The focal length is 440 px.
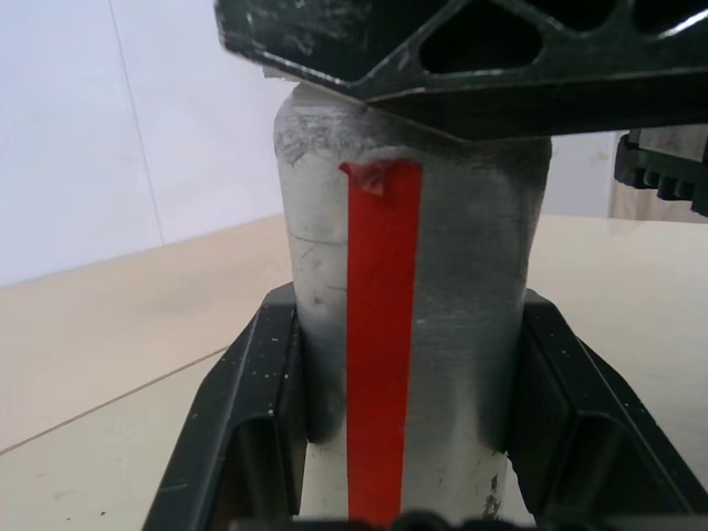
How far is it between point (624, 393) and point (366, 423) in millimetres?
39

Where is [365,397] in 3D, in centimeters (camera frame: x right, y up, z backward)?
(0.2, -2.1, -6.8)

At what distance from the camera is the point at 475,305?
2.49 inches

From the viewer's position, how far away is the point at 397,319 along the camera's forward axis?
0.063 m

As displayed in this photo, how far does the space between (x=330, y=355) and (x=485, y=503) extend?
0.045 meters

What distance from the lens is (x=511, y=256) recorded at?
6.3cm

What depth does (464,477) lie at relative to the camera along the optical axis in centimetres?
7.6

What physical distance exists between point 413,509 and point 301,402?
2.8cm

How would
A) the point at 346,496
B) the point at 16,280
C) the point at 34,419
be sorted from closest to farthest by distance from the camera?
the point at 346,496, the point at 34,419, the point at 16,280

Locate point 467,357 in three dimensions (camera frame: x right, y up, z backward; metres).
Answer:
(0.017, -0.014, -0.066)

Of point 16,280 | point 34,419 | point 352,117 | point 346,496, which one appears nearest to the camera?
point 352,117

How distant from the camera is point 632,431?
2.30 inches

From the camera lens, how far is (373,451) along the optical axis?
7.3cm

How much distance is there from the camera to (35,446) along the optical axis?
225 millimetres

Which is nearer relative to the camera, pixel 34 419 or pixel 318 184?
pixel 318 184

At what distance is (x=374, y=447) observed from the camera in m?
0.072

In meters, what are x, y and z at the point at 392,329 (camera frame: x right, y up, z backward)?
(0.005, -0.009, -0.063)

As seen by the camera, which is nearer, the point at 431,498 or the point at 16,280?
the point at 431,498

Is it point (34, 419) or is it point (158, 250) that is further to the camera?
point (158, 250)

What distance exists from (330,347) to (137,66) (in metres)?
0.665

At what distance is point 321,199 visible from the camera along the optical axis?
0.061 metres

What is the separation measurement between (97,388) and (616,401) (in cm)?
30.2

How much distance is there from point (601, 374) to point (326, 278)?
0.142 ft
